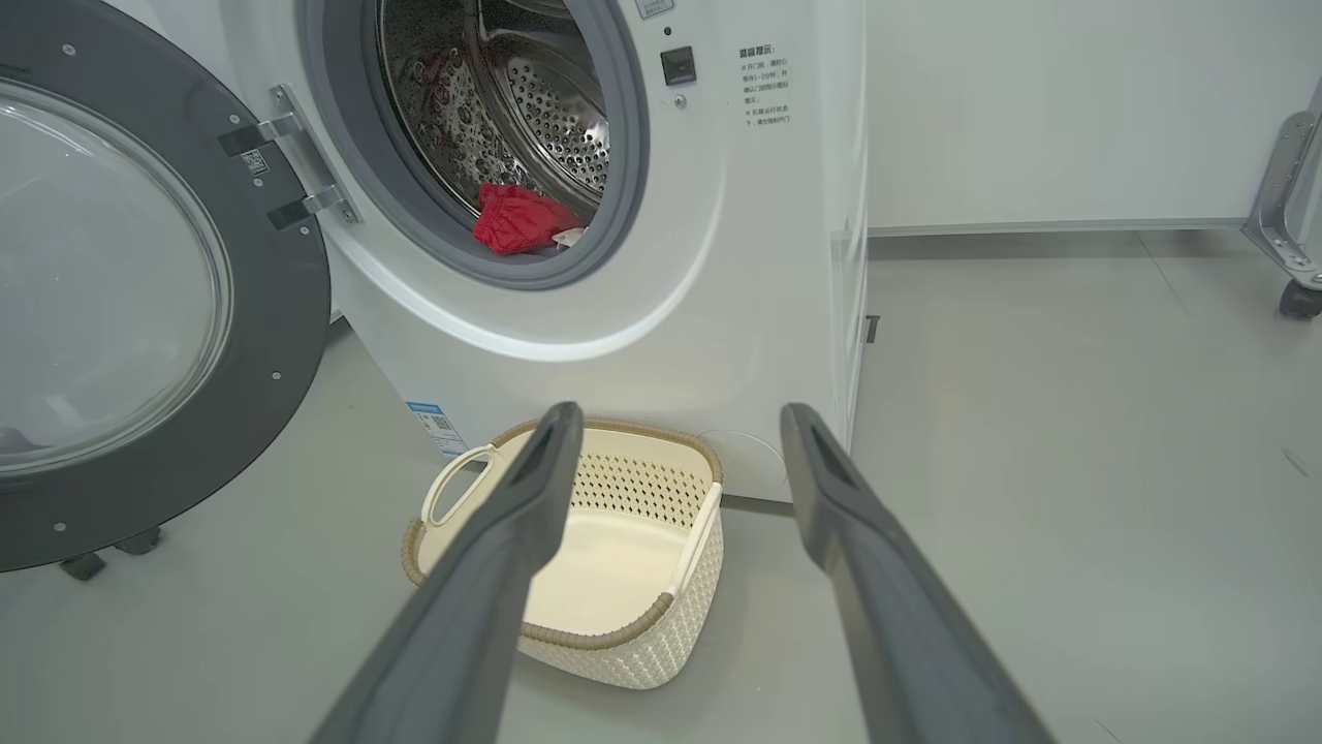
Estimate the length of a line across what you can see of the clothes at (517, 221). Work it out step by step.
Actual size ~ 8.9 cm
Endpoints: (480, 215), (566, 229)
Apparent size = sqrt((566 - 480)**2 + (229 - 215)**2) = 87 px
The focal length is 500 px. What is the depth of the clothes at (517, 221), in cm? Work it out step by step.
Depth = focal length * actual size / apparent size = 500 * 8.9 / 87 = 51.1 cm
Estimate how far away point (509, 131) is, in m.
0.651
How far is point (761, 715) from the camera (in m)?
0.412
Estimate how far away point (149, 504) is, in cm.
41.2
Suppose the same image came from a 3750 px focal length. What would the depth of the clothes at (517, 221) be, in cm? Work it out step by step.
Depth = focal length * actual size / apparent size = 3750 * 8.9 / 87 = 383.6 cm
